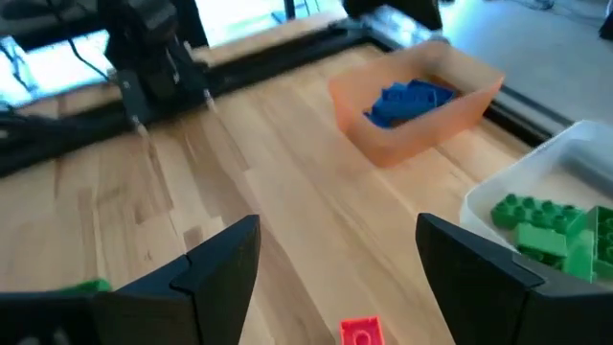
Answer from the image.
the orange bin end-to-end length - 201 millimetres.
closest between the red block and the orange bin - The red block.
